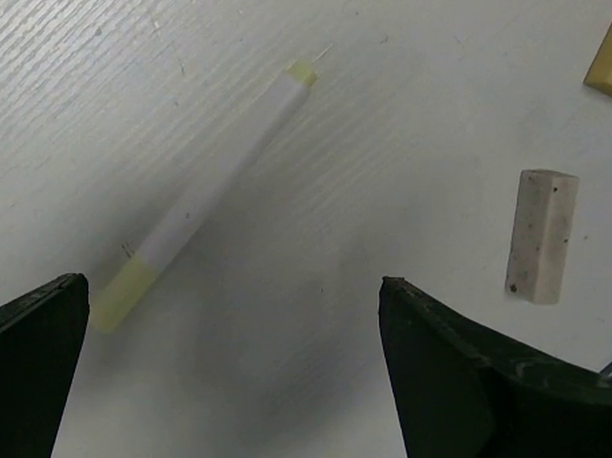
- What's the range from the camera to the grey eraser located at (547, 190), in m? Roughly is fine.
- 0.21 m
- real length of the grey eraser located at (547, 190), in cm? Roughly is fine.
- 5 cm
